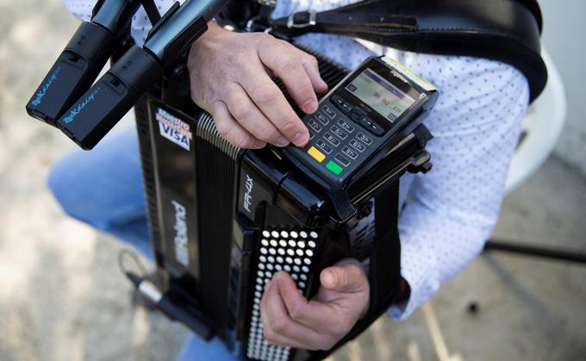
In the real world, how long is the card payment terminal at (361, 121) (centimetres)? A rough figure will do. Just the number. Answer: 15
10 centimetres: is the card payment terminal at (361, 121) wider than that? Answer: no
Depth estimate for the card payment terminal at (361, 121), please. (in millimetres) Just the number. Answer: 855
